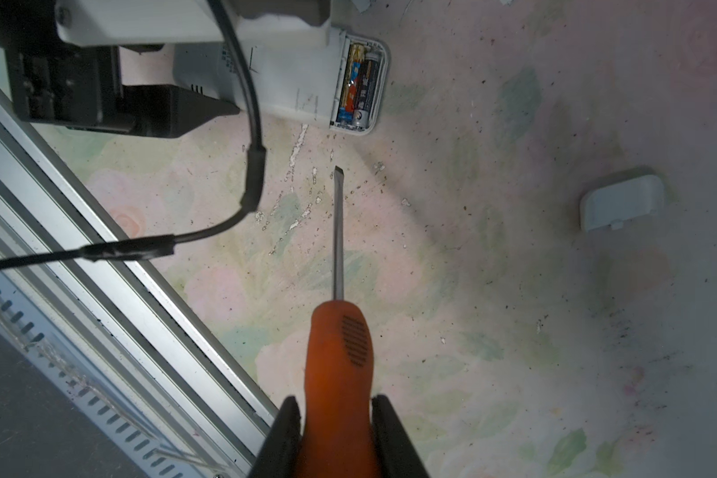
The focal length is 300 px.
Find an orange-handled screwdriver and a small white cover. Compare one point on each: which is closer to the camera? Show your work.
Orange-handled screwdriver: at (337, 357), depth: about 8.8 cm
Small white cover: at (621, 203), depth: about 22.4 cm
Comparison: 8.8 < 22.4
Closer: orange-handled screwdriver
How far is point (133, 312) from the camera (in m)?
0.243
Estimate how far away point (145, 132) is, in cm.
14.1
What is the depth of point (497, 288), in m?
0.241
